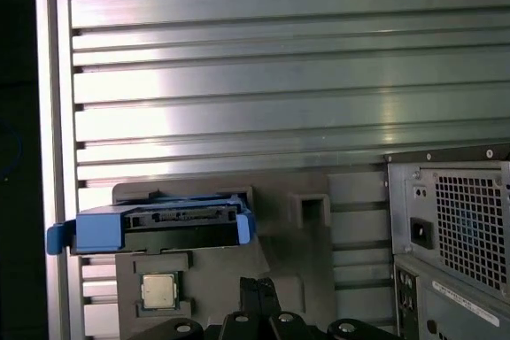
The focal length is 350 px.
The true width of the square silver chip located at (158, 288) is 3.4cm.
